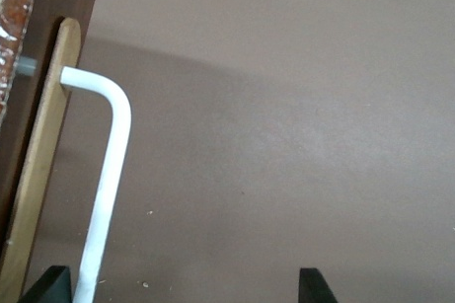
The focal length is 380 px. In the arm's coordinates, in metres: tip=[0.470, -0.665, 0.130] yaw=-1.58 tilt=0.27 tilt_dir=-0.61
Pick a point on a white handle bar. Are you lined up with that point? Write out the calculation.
White handle bar: pixel (102, 198)
Spot straight below the gripper: (171, 245)
Offset right in the picture ≈ -0.032 m
Offset up in the picture ≈ 0.039 m
Picture right, in the arm's axes = (cos(yaw), sin(yaw)) = (cos(-1.58), sin(-1.58)) = (-0.009, -1.000)
Picture up, in the arm's axes = (-sin(yaw), cos(yaw)) = (1.000, -0.009)
Move = offset right × picture right + offset up × picture up = -0.032 × (-0.009, -1.000) + 0.039 × (1.000, -0.009) = (0.039, 0.032) m
New position = tip + move = (0.470, -0.665) + (0.039, 0.032) = (0.509, -0.633) m
Distance to move = √(0.039² + 0.032²) = 0.050 m
Lined up (within 0.02 m)? 0.050 ≥ 0.02, so no
